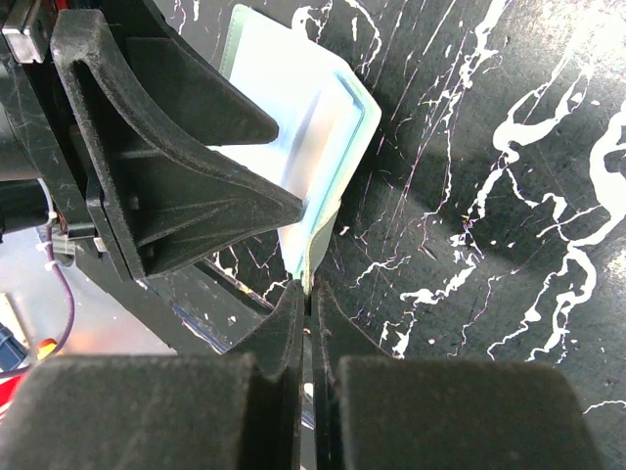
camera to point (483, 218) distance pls 0.197 meters.
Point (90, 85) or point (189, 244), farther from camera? Point (189, 244).
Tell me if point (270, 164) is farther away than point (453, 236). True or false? True.
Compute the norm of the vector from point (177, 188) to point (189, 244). 0.031 meters.
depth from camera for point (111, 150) 0.120 meters.
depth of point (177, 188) 0.149 meters.
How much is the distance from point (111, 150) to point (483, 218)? 0.170 meters.
